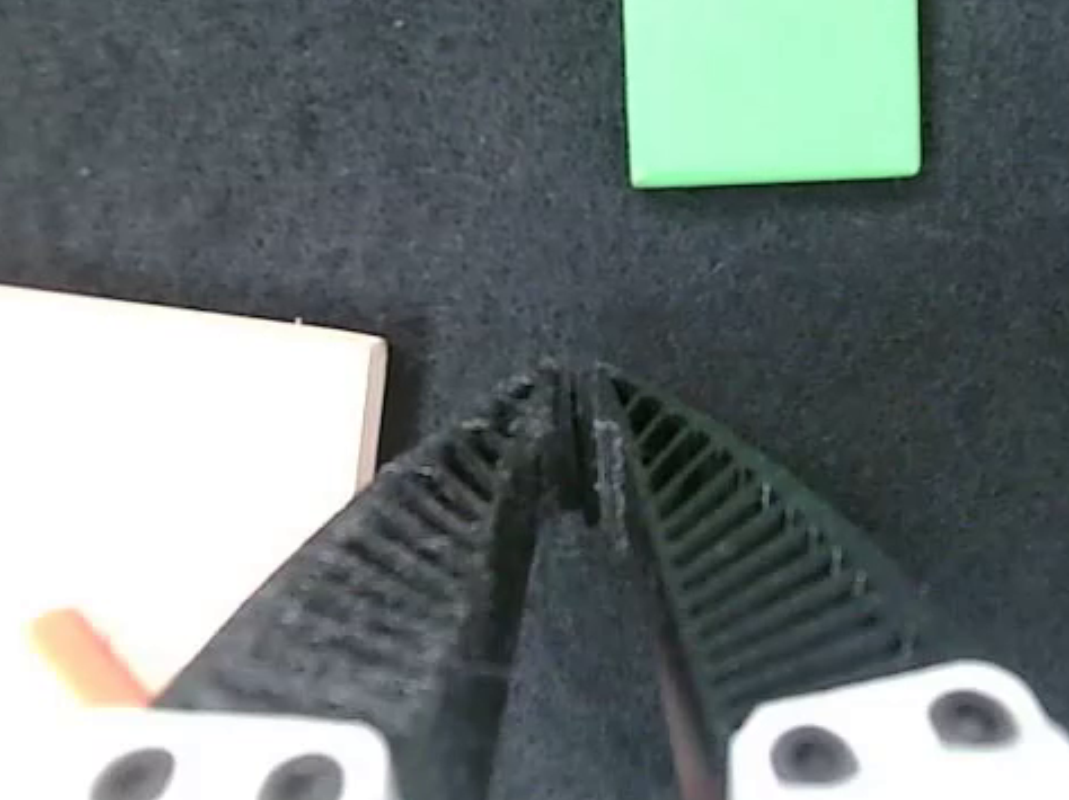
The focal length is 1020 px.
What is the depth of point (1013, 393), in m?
0.136
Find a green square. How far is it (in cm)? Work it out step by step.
Location: (770, 32)
Endpoints: (620, 38), (918, 30)
Apparent size = √((918 − 620)² + (38 − 30)²) = 298 px
True size ≈ 3.6 cm
Depth = focal length × true size / apparent size = 1020 × 3.6 / 298 = 12.3 cm
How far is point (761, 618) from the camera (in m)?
0.088
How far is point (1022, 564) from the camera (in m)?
0.137
